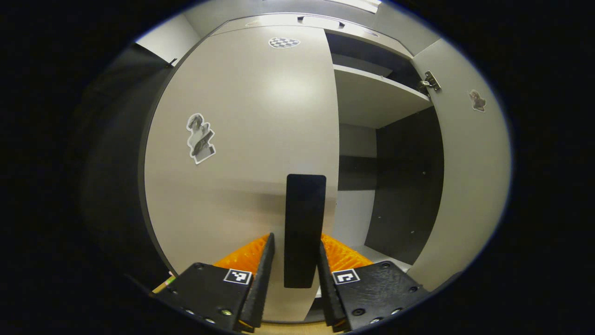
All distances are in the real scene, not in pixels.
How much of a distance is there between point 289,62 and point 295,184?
163 millimetres

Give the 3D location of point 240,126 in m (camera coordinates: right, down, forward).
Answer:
(-0.055, -0.048, 0.130)

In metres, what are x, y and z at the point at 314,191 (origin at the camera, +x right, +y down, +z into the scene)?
(0.012, 0.017, 0.101)

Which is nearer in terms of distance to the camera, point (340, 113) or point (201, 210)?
point (201, 210)

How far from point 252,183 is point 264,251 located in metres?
0.069

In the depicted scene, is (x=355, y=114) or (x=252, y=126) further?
(x=355, y=114)

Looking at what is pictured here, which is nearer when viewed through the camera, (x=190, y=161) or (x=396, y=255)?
(x=190, y=161)

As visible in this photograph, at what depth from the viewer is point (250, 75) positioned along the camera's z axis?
131mm

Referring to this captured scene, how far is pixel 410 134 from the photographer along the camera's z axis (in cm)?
27.0

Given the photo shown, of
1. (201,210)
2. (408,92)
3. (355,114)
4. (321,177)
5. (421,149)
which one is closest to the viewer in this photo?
(321,177)

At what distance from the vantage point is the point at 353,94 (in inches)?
8.87

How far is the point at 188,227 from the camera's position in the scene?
0.124 m

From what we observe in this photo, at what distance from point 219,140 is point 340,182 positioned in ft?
1.226

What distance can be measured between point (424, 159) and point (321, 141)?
26.7 centimetres

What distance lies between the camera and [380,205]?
40.2 cm

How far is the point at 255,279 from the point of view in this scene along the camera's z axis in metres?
0.063

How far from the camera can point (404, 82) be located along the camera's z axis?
230 millimetres

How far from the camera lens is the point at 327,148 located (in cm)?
13.5

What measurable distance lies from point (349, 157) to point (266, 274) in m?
0.414

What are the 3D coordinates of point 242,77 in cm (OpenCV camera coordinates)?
(-6.1, -11.9, 13.0)

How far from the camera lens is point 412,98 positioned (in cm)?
18.3

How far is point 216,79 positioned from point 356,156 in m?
0.420

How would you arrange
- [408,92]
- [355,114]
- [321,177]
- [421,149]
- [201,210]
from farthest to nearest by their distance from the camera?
[355,114] > [421,149] > [408,92] > [201,210] > [321,177]
